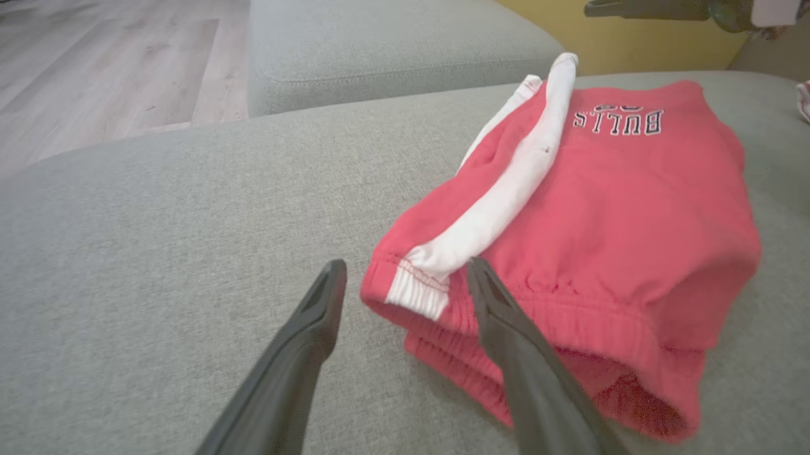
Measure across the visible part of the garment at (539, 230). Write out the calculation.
Physical size: about 13.2 cm
Opposite edges: (432, 192), (732, 301)
Size in the image = sqrt((732 - 432)^2 + (301 - 192)^2) = 319 px
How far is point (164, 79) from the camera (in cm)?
117.0
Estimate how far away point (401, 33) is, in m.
0.48
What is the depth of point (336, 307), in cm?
8.7
